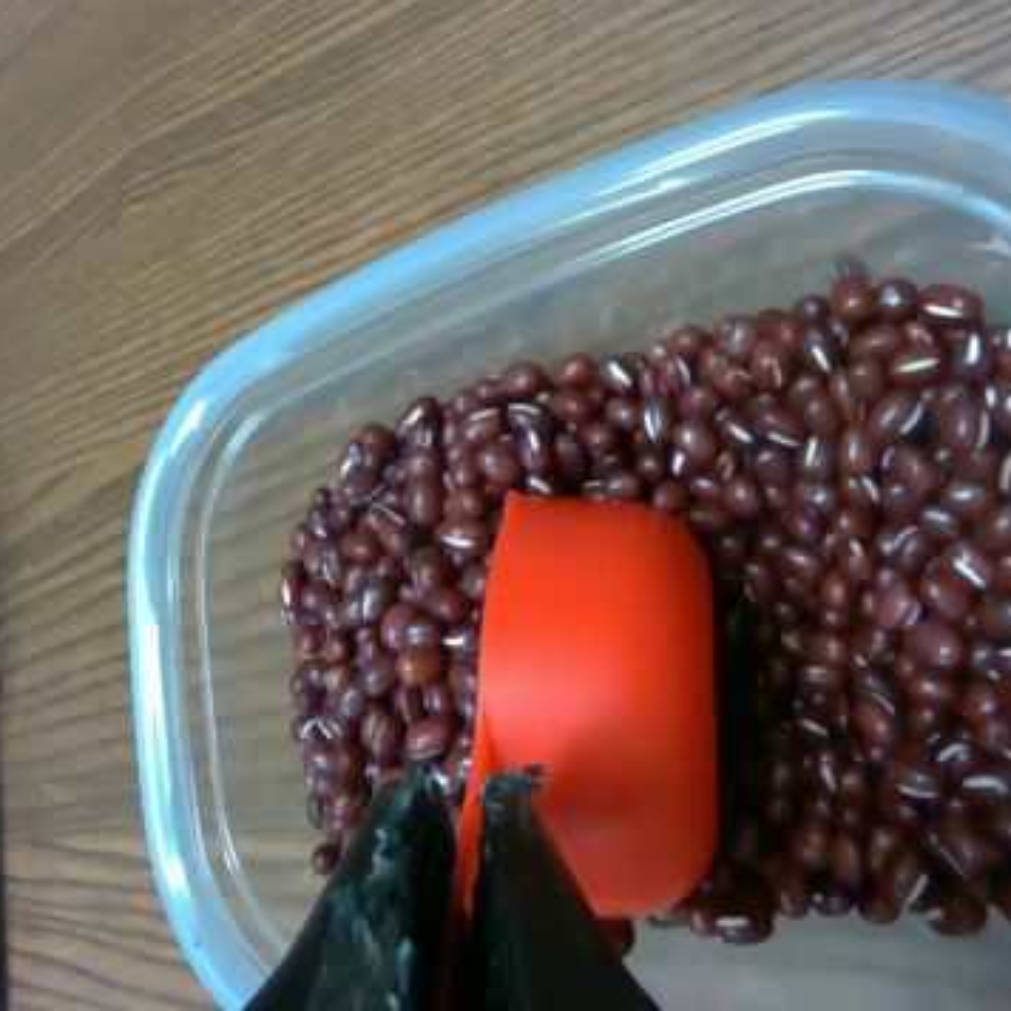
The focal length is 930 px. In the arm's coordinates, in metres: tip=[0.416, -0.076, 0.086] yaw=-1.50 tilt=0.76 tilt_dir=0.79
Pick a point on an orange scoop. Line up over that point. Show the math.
Orange scoop: pixel (594, 631)
Going straight down, the gripper lands at: (582, 793)
Error right in the image ≈ 0.000 m
Error up in the image ≈ 0.020 m
Image right, in the arm's axes = (cos(yaw), sin(yaw)) = (cos(-1.50), sin(-1.50)) = (0.071, -0.997)
Image up, in the arm's axes = (-sin(yaw), cos(yaw)) = (0.997, 0.071)
Move = error right × image right + error up × image up = 0.000 × (0.071, -0.997) + 0.020 × (0.997, 0.071) = (0.020, 0.001) m
Target = tip + move = (0.416, -0.076) + (0.020, 0.001) = (0.436, -0.075) m
Distance to move = √(0.020² + 0.001²) = 0.02002 m
Lined up before the move (within 0.02 m)? 0.02002 ≥ 0.02, so no
